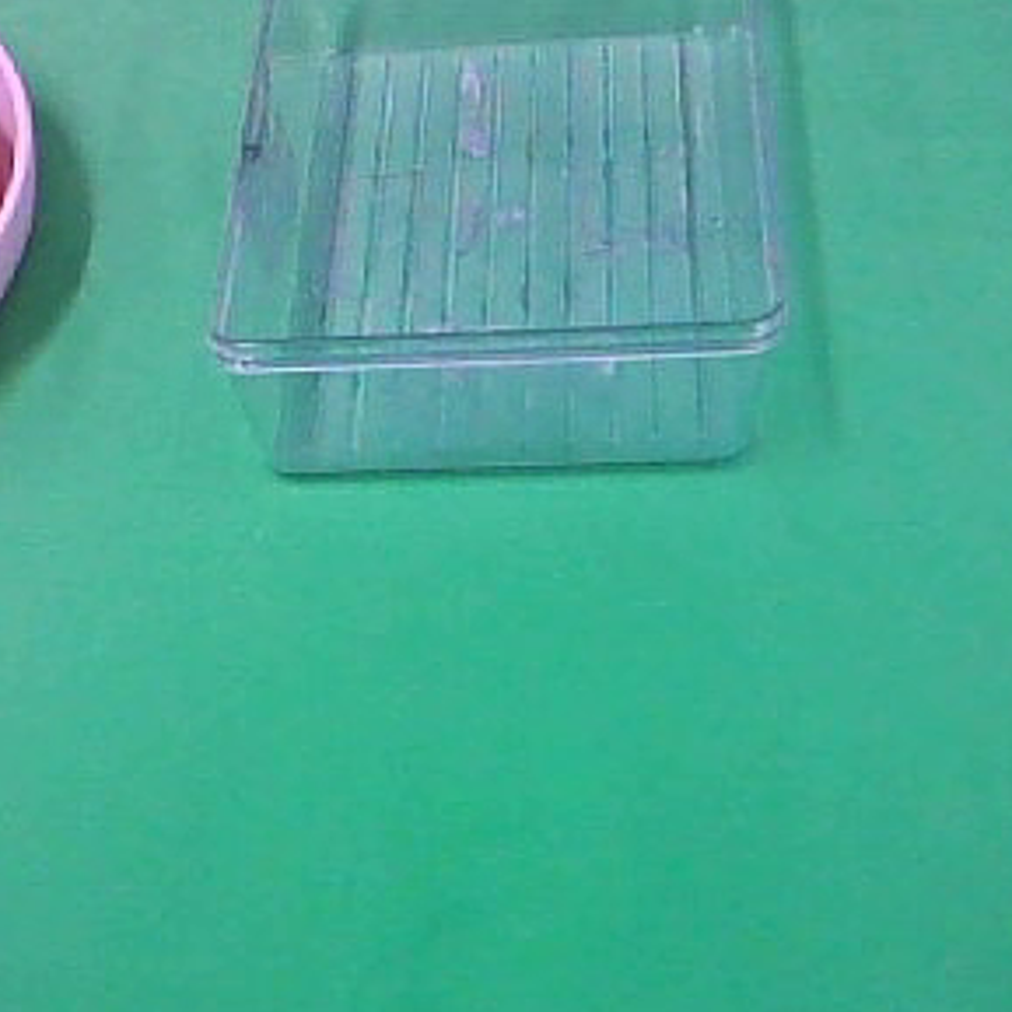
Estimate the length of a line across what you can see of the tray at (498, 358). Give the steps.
Physical size: about 14.8 cm
Edges: (229, 204), (793, 204)
Apparent size = 793 - 229 = 564 px
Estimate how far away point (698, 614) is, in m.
0.404
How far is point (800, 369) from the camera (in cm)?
44.3
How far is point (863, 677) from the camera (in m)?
0.389
